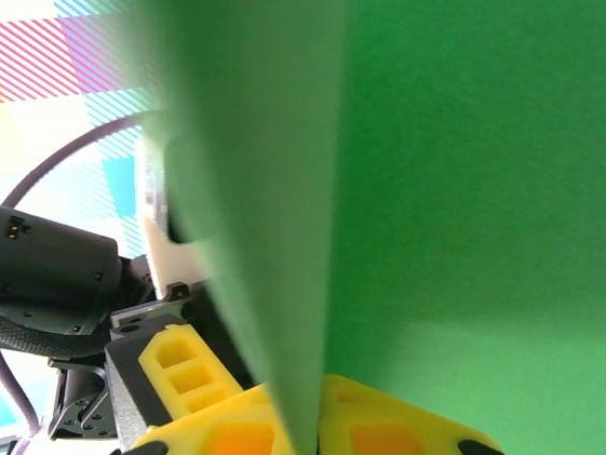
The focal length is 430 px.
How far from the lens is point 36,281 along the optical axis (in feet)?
0.628

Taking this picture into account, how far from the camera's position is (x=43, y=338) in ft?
0.659

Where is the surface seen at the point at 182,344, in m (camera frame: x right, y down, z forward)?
(-0.037, 0.036, 0.129)

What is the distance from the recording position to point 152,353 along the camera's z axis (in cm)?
12.3

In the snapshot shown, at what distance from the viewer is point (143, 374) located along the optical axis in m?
0.116

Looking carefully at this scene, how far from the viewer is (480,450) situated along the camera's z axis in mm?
60

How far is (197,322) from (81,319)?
0.075m

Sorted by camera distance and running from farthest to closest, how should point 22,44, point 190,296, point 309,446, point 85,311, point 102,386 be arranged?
point 22,44 → point 102,386 → point 85,311 → point 190,296 → point 309,446

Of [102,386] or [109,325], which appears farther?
[102,386]

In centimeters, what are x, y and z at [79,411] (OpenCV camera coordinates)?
(-12.7, 10.4, 23.7)

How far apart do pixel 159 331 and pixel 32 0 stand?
1.649ft

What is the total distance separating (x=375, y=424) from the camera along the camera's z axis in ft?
0.228

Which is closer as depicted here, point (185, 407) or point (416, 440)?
point (416, 440)

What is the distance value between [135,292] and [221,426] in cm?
17.0

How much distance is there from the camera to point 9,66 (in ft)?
1.589

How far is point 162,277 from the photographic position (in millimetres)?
173

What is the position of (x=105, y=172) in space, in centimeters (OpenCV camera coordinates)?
(-25.5, -7.1, 54.6)

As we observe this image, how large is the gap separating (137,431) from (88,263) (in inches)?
4.67

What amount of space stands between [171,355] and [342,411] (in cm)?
7.3

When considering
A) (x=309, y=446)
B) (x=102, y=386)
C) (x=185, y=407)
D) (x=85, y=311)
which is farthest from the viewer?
(x=102, y=386)

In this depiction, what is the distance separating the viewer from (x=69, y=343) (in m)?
0.207

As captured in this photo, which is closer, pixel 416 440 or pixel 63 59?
pixel 416 440

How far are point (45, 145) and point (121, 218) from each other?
12.6 centimetres
